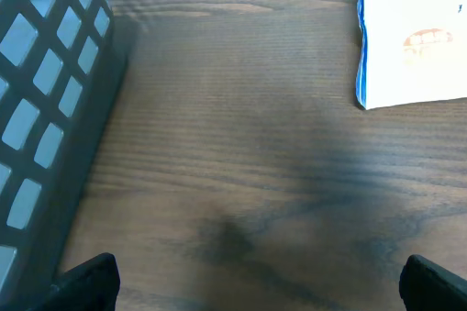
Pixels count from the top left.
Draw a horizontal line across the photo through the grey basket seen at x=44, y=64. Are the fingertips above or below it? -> below
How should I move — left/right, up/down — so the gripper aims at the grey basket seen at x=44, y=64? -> 116 millimeters left / 51 millimeters up
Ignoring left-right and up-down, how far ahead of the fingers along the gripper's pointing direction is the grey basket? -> 99 millimeters
